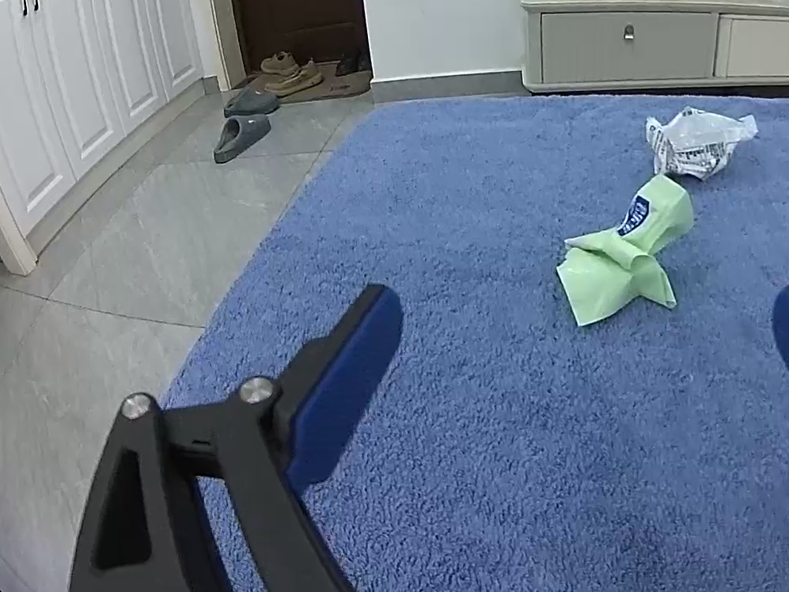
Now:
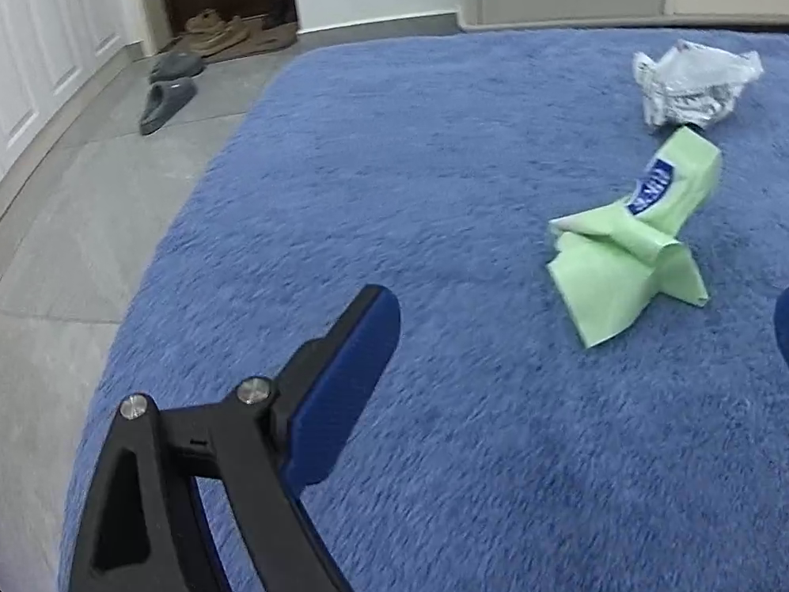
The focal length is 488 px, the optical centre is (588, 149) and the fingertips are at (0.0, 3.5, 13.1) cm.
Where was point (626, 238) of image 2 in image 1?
[612, 251]
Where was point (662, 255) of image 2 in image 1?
[636, 263]
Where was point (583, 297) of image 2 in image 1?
[579, 292]
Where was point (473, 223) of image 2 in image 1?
[510, 242]
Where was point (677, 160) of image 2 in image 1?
[652, 197]
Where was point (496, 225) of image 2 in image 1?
[527, 244]
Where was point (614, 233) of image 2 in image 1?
[604, 248]
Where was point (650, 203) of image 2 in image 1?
[633, 228]
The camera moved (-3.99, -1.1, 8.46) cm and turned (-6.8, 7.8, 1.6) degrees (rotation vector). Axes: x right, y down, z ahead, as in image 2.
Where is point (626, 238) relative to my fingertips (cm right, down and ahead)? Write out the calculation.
Match in image 1: (612, 251)
Lens distortion: small
Corrected for the turn = (612, 251) rotated by (6.8, -7.8, -1.6) degrees = (548, 192)
Parallax in x = 548 − 626 = -78 px
Pixels from centre = 548 − 588 = -40 px
Depth = (focal length × move right − pixels from centre × move ahead) ÷ parallax = (488 × (-3.99) − (-40) × 8.46) ÷ (-78) = (-1947.12 − (-338.4)) ÷ (-78) = -1608.72 ÷ (-78) = 20.6 cm
Right of the camera = (x − centre x) × depth ÷ focal length = (626 − 588) × 20.6 ÷ 488 = 1.6 cm
Down from the camera = (y − centre y) × depth ÷ focal length = (238 − 149) × 20.6 ÷ 488 = 3.8 cm
From the fingertips = (right, down, depth) − fingertips = (1.6, 3.8, 20.6) − (0.0, 3.5, 13.1) = (1.6, 0.3, 7.5) cm
Between the fingers? no
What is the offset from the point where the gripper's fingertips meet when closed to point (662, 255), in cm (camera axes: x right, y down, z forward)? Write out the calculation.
Match in image 1: (636, 263)
Lens distortion: small
Corrected for the turn = (636, 263) rotated by (6.8, -7.8, -1.6) degrees = (571, 202)
Parallax in x = 571 − 662 = -91 px
Pixels from centre = 571 − 588 = -17 px
Depth = (focal length × move right − pixels from centre × move ahead) ÷ parallax = (488 × (-3.99) − (-17) × 8.46) ÷ (-91) = (-1947.12 − (-143.82)) ÷ (-91) = -1803.3 ÷ (-91) = 19.8 cm
Right of the camera = (x − centre x) × depth ÷ focal length = (662 − 588) × 19.8 ÷ 488 = 3.0 cm
Down from the camera = (y − centre y) × depth ÷ focal length = (255 − 149) × 19.8 ÷ 488 = 4.3 cm
From the fingertips = (right, down, depth) − fingertips = (3.0, 4.3, 19.8) − (0.0, 3.5, 13.1) = (3.0, 0.8, 6.7) cm
Between the fingers? no
